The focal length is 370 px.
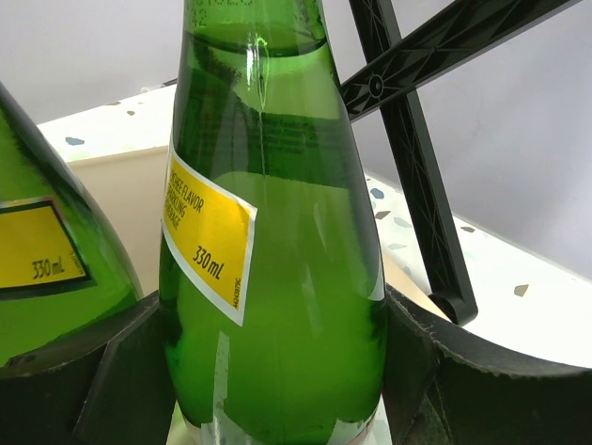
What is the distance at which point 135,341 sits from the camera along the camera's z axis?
94mm

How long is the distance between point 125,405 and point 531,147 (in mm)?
347

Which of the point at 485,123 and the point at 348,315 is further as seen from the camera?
the point at 485,123

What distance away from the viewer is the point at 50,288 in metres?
0.086

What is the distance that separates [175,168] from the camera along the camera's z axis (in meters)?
0.086

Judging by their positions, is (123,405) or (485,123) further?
(485,123)

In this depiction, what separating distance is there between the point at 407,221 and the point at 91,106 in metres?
0.391

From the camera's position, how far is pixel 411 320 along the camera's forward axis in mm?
97

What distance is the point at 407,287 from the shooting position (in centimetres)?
22.2

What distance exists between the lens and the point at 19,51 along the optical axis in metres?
0.378

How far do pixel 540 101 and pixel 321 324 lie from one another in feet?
1.011

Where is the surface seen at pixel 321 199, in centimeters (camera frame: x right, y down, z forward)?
(0.6, -0.5, 8.2)

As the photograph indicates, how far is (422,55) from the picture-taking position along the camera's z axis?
194 millimetres

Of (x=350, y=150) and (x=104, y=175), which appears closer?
(x=350, y=150)

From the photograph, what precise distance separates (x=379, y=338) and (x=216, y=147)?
0.219 feet

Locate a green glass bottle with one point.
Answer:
(276, 279)

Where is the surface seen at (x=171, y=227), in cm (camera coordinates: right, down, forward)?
(-3.0, 0.1, 8.8)

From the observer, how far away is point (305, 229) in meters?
0.081
